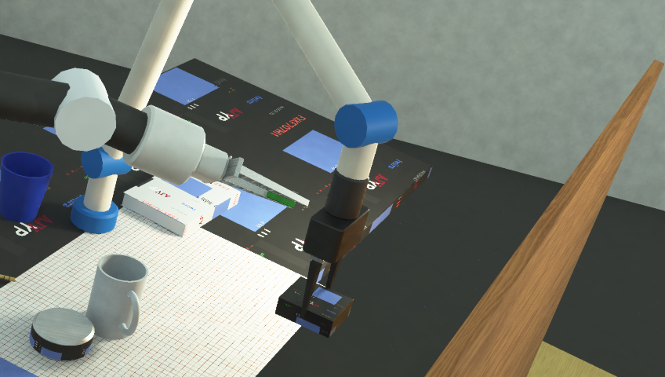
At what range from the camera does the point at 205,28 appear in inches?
192.35

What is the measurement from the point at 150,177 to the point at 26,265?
1.320 feet

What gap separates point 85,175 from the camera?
2.153 m

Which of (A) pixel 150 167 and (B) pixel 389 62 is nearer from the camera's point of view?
(A) pixel 150 167

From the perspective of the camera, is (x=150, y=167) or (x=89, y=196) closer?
(x=150, y=167)

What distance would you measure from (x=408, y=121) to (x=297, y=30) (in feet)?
11.406

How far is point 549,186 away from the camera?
5.136 metres

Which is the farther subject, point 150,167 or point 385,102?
point 385,102

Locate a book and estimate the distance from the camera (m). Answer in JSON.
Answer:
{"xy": [179, 203], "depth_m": 2.110}

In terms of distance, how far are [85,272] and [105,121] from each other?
0.590 metres

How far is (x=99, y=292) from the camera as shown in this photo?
5.677 feet

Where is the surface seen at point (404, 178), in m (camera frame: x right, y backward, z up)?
(0.147, -2.523, 0.020)

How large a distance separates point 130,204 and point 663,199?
360.1 cm

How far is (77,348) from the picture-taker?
1.677m

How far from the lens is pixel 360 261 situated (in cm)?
411.6

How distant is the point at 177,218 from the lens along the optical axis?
206.1cm

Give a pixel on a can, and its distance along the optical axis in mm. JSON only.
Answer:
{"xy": [61, 334], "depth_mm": 1675}

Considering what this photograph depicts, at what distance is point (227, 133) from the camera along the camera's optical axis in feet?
8.095

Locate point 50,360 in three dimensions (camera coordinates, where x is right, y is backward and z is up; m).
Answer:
(-0.383, -1.678, -0.233)
